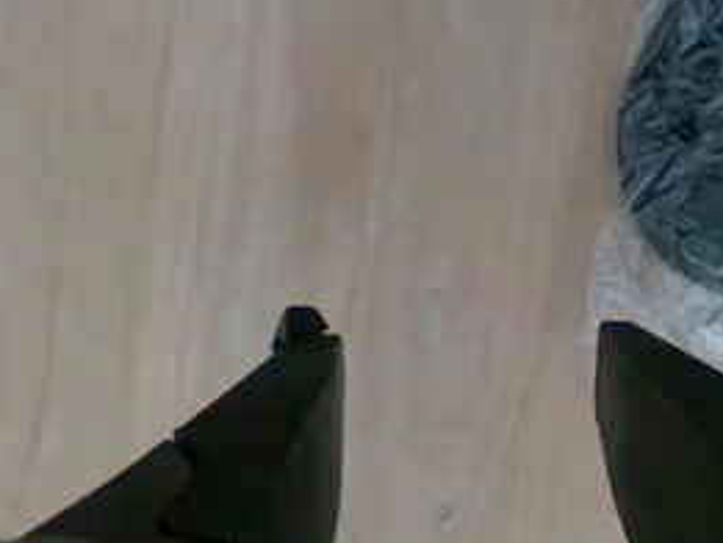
### What's the distance from my viewpoint to the surface at x=367, y=242? I need it in millimeters. Roughly is fine.
207 millimeters.

### Guess how far the surface at x=20, y=522 is from the lens. I need it in millimeters. Roughly is fine.
220 millimeters.

### How far apart are the surface at x=569, y=425 and the surface at x=20, y=522 in real space, point to point? I need it in millimeters. Roughly is fine.
133 millimeters.

### How far off is the surface at x=203, y=339 from whoever took this picture? I need it in millimeters. Roughly is fine.
211 millimeters.

### What's the depth of the surface at x=555, y=355 in this frame? I need it in millimeters. Roughly is fine.
217 millimeters.

### Please verify whether the lens is less than 110 millimeters from the surface at x=569, y=425.
No.

### Please report the distance between the lens and the surface at x=1, y=369. I need it in millimeters. Roughly is fine.
211 millimeters.

